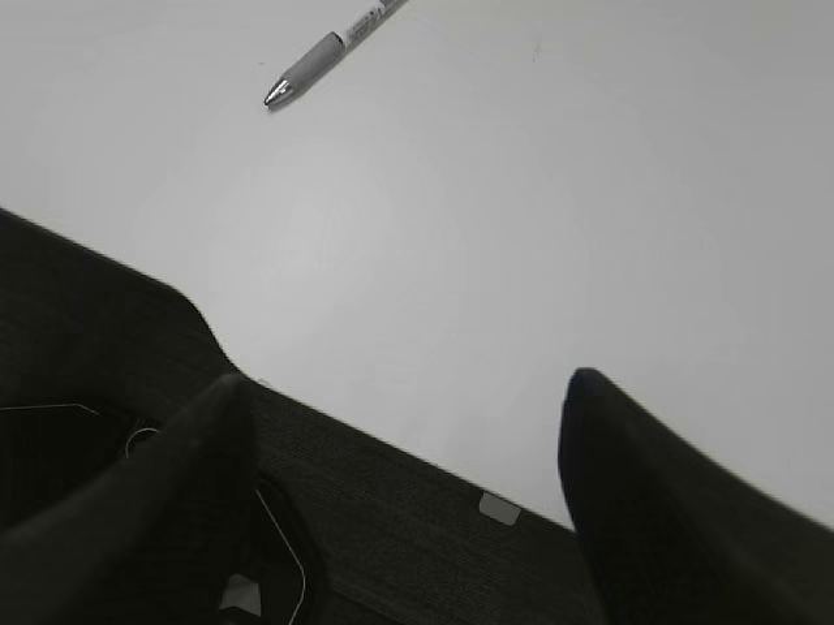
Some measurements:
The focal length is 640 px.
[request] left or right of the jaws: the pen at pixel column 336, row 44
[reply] Left.
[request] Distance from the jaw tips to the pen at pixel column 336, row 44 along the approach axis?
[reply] I'd say 10.5 inches.
